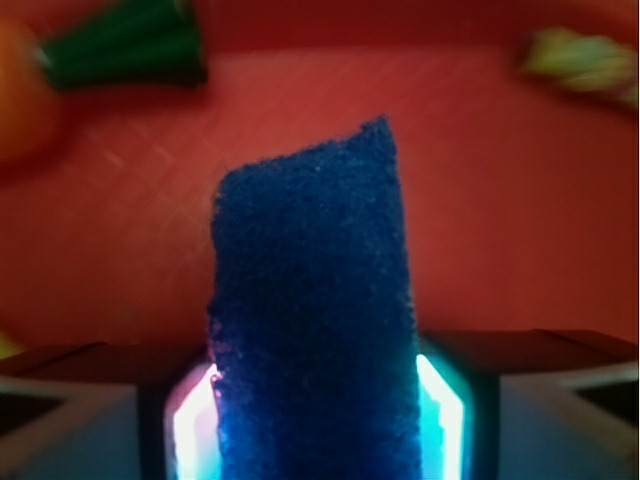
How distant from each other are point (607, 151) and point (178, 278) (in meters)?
0.154

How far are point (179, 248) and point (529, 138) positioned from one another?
11.8cm

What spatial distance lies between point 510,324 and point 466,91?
0.252 feet

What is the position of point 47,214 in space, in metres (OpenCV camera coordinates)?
(-0.072, -0.009, 0.088)

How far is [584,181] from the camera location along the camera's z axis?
4.27 inches

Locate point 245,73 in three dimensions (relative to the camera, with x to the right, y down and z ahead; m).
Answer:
(-0.017, -0.051, 0.096)

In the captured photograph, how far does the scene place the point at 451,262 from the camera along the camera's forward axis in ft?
0.332

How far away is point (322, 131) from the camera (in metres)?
0.098

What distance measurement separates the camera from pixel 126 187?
0.091 meters

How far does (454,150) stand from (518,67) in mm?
41

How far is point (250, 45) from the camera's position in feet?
0.315

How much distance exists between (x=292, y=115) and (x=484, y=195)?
6.6 centimetres

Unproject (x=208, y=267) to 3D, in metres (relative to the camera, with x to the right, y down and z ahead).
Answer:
(-0.027, 0.006, 0.092)

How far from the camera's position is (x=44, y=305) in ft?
0.283

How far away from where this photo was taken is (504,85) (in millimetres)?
106

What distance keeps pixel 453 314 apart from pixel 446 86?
73 millimetres

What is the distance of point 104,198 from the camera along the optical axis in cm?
9.0

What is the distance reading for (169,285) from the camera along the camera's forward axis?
0.091 metres
